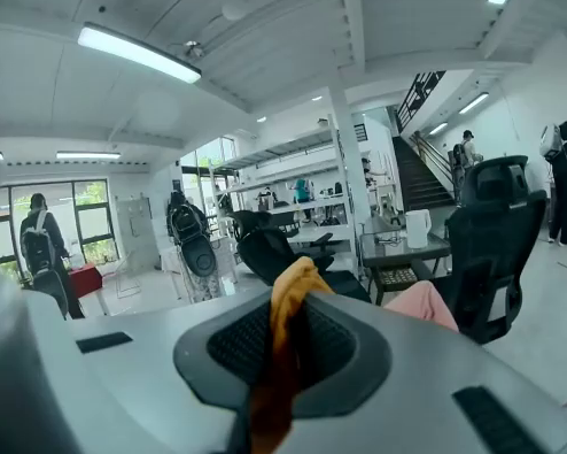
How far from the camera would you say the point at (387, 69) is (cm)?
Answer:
155.6 centimeters
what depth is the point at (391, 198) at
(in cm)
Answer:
383.0 centimeters
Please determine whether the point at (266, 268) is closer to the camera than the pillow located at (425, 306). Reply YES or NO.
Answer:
NO
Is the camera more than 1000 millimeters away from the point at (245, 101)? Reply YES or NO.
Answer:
YES
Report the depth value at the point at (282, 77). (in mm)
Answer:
1965 millimeters
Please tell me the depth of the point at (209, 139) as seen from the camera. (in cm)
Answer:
315.9 centimeters
